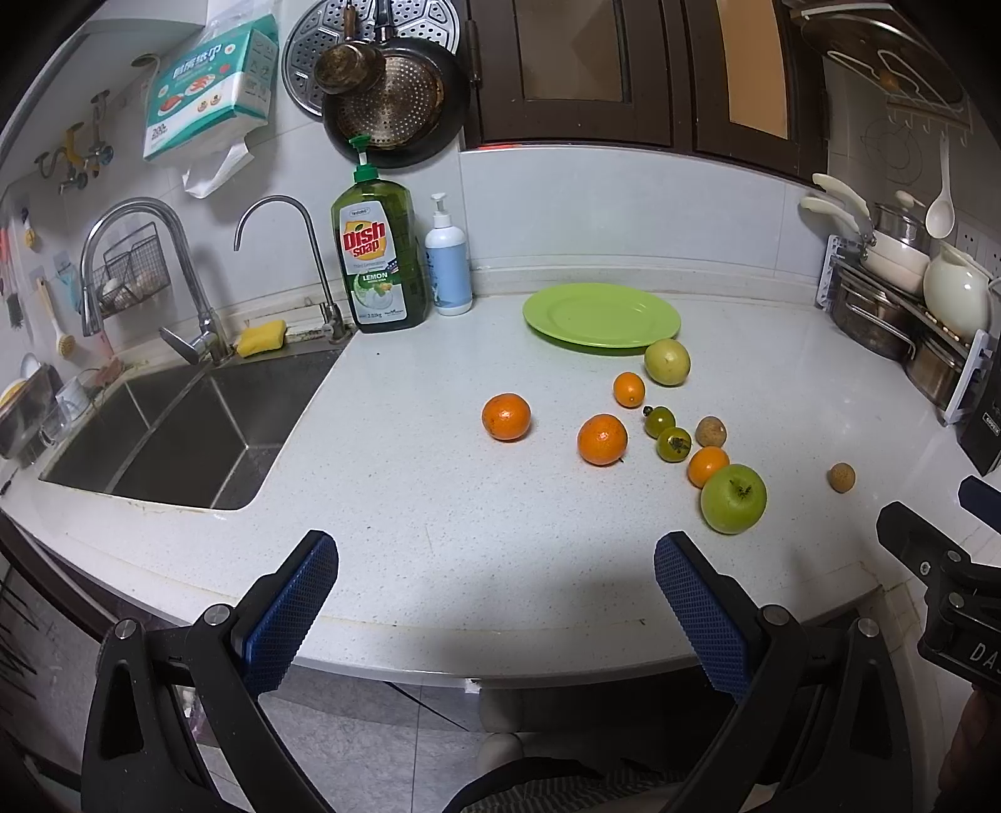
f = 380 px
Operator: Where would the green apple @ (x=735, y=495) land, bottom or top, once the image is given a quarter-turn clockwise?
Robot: bottom
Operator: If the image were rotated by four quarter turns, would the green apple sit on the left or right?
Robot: right
